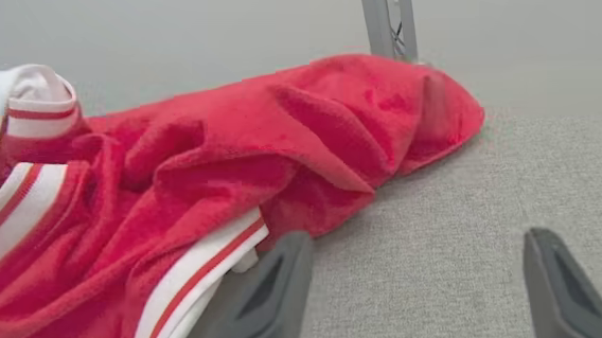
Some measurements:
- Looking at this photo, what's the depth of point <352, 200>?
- 249 millimeters
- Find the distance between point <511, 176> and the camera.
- 276 millimeters
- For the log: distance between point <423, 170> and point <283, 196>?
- 95 millimeters
